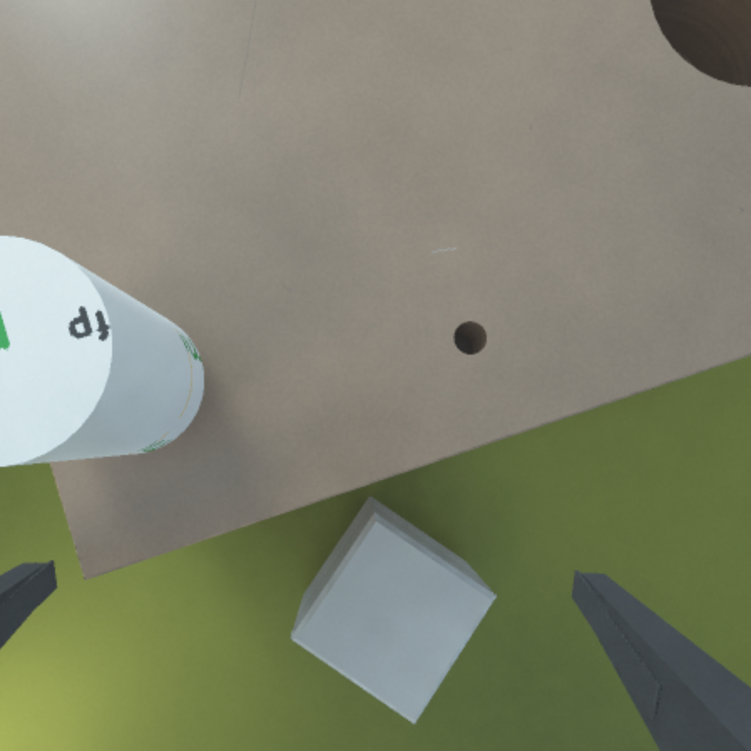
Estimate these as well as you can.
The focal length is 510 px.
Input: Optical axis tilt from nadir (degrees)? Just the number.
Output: 7
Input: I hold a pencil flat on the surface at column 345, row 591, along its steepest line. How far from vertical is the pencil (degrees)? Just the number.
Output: 90
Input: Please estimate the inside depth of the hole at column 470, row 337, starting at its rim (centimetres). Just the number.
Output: 1.4
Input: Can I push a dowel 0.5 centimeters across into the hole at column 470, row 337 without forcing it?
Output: Yes
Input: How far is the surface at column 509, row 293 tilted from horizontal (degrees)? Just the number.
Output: 0
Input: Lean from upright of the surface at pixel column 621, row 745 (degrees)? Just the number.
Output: 90
